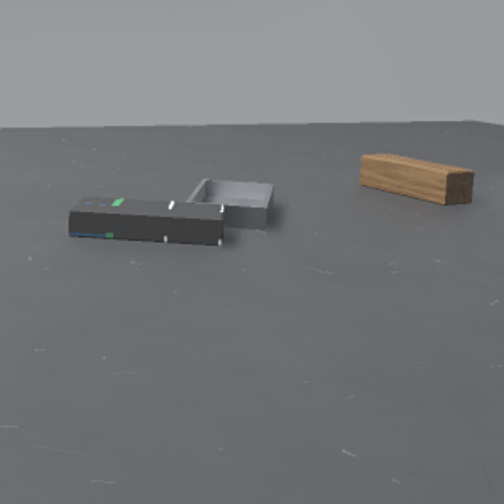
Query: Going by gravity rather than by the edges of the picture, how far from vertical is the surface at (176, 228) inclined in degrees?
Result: 0
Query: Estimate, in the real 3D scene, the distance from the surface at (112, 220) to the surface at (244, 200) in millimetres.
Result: 113
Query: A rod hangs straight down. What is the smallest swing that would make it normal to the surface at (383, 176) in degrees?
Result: 90
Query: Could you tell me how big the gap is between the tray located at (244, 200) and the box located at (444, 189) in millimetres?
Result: 84
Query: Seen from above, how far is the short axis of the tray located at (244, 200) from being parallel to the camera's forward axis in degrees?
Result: 86
